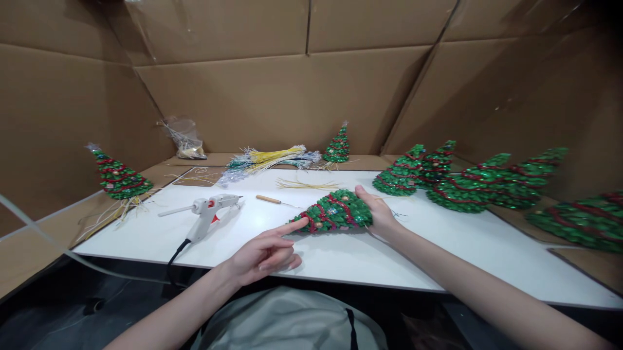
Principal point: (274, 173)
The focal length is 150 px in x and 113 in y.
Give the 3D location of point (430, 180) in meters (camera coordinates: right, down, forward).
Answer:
(0.425, 0.025, 0.415)

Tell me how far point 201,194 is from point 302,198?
29.1 centimetres

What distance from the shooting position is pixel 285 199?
0.40 m

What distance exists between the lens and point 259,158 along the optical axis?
0.59 m

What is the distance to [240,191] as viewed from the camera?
449 mm

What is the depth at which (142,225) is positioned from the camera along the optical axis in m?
0.35

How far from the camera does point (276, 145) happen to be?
0.90m

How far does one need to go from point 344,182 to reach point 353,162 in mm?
184

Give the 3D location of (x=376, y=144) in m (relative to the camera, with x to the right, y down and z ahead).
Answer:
(0.421, -0.163, 0.629)

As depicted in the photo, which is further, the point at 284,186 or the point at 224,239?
the point at 284,186

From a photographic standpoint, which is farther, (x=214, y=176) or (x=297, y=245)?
(x=214, y=176)

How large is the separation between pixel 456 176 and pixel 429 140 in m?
0.33

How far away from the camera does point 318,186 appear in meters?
0.46

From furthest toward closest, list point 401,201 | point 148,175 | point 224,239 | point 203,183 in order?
point 148,175 → point 203,183 → point 401,201 → point 224,239

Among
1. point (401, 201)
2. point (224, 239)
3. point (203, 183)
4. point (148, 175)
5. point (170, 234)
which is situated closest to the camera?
point (224, 239)

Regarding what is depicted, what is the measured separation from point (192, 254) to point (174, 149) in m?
0.65

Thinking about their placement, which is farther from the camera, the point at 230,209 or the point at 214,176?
the point at 214,176

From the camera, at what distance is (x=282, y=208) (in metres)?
0.37

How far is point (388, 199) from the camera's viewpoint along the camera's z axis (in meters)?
0.40

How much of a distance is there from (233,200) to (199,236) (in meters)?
0.11

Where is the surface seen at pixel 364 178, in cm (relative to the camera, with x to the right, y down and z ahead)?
(29.1, 2.1, 49.1)

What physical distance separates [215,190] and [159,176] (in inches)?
9.58

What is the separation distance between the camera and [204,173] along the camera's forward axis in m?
0.56
